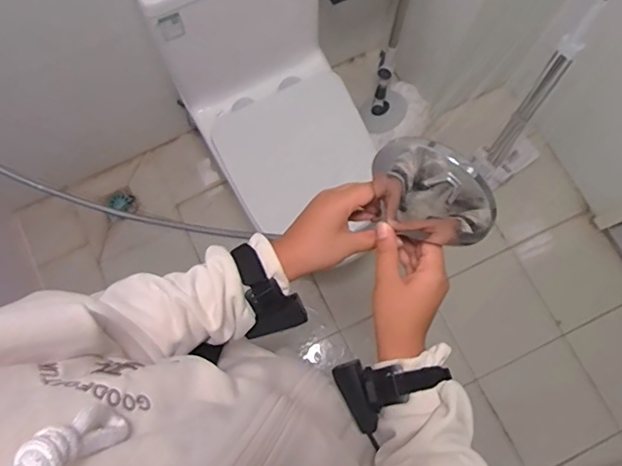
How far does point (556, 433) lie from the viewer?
149.9 centimetres

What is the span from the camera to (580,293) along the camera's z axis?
1.611 m

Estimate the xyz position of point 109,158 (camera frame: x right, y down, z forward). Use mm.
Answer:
(-632, -235, 1550)

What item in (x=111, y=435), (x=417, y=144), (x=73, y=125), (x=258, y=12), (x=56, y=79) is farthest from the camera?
(x=73, y=125)

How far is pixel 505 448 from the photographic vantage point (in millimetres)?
1492

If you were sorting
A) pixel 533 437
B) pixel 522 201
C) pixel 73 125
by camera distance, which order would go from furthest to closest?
pixel 522 201 → pixel 533 437 → pixel 73 125

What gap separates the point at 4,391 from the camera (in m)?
0.276

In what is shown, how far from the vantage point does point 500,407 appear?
1.528 metres

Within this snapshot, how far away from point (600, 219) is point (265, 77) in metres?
1.125

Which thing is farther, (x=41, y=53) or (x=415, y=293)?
(x=41, y=53)

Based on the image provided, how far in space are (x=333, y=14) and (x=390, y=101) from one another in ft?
1.029

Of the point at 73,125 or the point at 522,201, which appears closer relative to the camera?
the point at 73,125

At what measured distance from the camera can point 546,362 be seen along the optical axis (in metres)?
1.550

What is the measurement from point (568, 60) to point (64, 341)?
1.274 metres

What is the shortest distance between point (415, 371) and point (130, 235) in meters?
1.318

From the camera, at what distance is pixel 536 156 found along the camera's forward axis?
1725 millimetres

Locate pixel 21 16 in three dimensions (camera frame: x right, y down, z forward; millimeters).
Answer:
(-601, -450, 1019)

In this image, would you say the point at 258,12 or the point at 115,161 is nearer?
the point at 258,12

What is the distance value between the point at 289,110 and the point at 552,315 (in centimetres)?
104.5

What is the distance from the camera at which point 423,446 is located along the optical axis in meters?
0.441

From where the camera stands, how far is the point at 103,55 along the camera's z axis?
4.038 ft

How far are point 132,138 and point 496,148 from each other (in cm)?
113.4

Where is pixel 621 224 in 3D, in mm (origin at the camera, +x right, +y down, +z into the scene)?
(924, -26, 1536)
